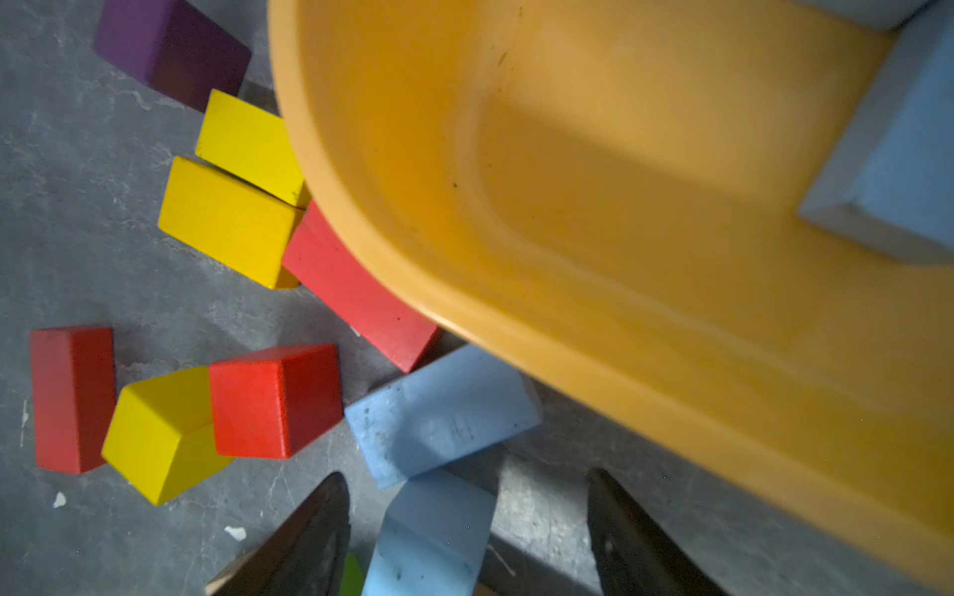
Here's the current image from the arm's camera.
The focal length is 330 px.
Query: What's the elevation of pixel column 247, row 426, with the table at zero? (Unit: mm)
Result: Its height is 29 mm.
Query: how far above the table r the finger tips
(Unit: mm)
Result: The tips are 22 mm up.
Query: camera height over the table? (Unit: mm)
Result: The camera is at 112 mm.
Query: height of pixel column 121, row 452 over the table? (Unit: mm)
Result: Its height is 30 mm.
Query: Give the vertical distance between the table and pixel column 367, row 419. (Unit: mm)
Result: It's 15 mm up.
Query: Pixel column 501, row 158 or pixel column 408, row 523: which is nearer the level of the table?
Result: It's pixel column 501, row 158.
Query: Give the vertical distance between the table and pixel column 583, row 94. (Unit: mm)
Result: Its height is 0 mm.
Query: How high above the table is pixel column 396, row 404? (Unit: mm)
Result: Its height is 15 mm.
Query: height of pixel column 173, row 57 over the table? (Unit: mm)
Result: Its height is 24 mm.
